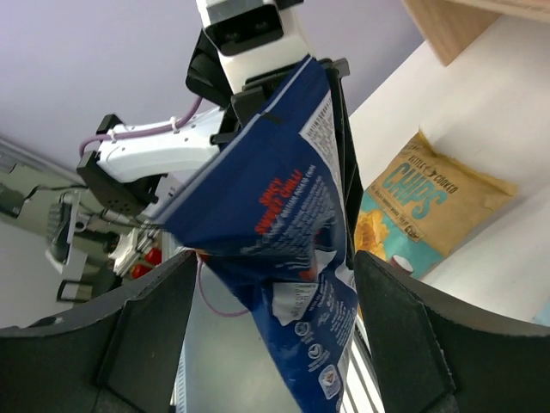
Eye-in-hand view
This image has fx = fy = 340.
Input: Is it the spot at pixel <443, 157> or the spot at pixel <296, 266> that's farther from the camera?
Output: the spot at pixel <443, 157>
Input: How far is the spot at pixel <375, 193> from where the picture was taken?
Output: 560 mm
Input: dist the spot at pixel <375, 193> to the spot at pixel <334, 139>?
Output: 399 mm
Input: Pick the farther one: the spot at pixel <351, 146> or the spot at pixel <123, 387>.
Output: the spot at pixel <351, 146>
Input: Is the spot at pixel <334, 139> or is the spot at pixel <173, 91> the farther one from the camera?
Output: the spot at pixel <173, 91>
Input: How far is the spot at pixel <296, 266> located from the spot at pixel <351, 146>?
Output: 125 mm
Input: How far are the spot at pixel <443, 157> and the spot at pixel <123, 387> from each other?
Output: 537 mm
